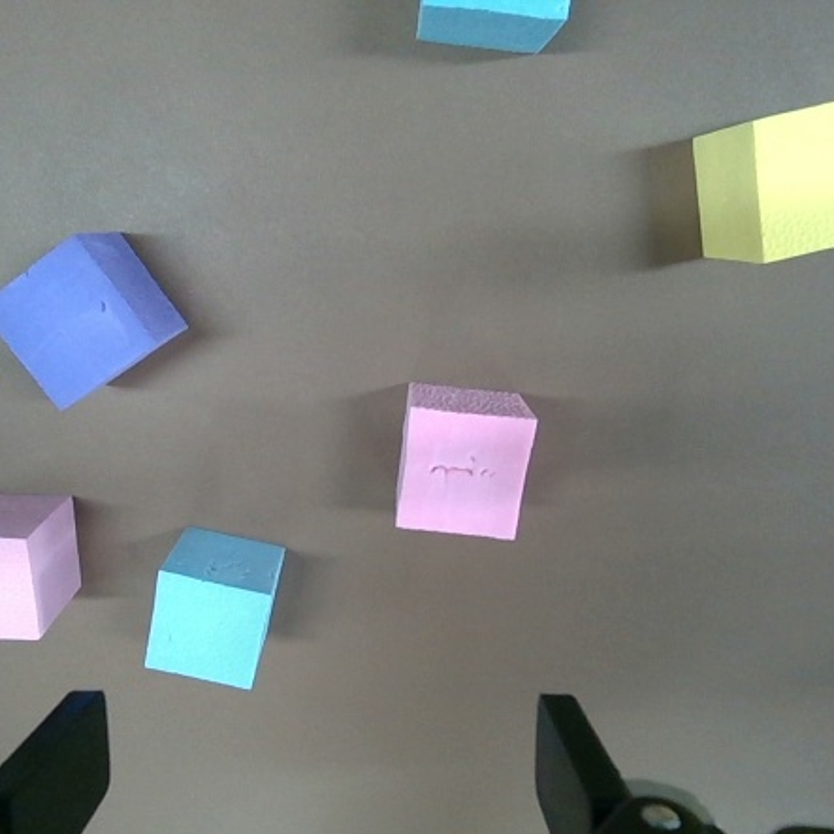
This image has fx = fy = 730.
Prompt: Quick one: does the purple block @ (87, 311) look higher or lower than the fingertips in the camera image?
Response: Higher.

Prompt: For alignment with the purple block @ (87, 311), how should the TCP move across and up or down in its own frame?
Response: Left by 119 millimetres, up by 115 millimetres.

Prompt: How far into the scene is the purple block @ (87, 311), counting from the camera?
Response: 336 millimetres.

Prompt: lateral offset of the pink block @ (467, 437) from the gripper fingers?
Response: Right by 58 millimetres.

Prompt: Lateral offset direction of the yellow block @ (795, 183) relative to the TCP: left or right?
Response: Right.

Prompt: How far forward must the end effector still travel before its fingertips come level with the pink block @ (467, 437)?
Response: 192 millimetres.

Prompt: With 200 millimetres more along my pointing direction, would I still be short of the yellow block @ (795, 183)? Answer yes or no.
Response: No.

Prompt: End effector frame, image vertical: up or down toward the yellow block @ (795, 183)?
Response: Up.

